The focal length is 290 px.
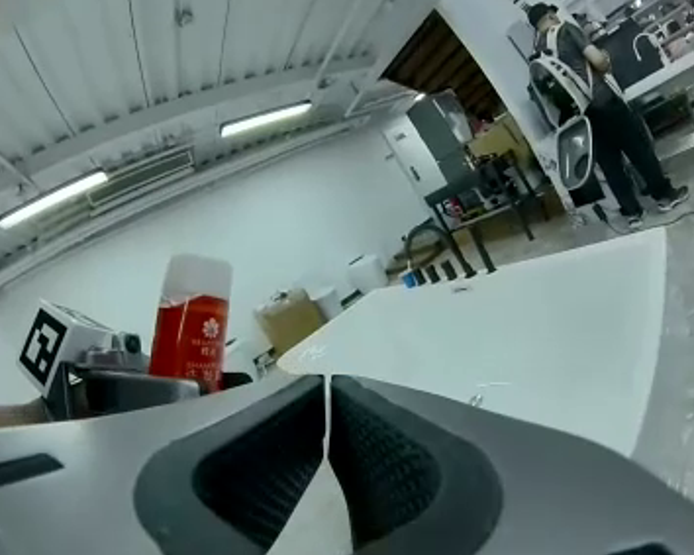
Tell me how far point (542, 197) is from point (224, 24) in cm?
338.6

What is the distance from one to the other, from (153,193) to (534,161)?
4575 mm

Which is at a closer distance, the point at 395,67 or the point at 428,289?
the point at 428,289

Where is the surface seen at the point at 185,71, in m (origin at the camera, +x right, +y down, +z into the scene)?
(-1.434, -1.799, 2.021)

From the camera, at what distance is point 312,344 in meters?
1.586

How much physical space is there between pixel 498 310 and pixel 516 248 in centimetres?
217.7

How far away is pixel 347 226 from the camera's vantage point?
4.754 meters

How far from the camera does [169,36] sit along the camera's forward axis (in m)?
1.555

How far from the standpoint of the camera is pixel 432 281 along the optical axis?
1.344 metres

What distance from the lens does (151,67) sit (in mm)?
1746

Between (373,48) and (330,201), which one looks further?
(330,201)

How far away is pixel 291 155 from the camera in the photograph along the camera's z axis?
449.6 centimetres

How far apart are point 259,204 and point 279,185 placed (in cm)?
45.9

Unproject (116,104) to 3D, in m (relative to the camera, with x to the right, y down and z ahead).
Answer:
(-2.018, -1.456, 1.884)

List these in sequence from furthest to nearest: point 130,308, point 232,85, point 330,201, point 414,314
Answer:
point 330,201, point 130,308, point 232,85, point 414,314

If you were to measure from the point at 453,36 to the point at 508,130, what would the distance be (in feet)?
5.671

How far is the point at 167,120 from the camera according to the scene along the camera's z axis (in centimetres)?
225.6

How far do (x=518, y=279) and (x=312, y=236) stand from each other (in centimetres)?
379.7

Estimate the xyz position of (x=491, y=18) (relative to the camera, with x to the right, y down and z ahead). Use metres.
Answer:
(2.007, -3.348, 2.864)

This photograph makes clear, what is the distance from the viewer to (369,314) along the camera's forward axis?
152.6cm

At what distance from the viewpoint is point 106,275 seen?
10.828ft

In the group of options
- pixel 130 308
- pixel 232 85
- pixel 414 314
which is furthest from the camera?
pixel 130 308
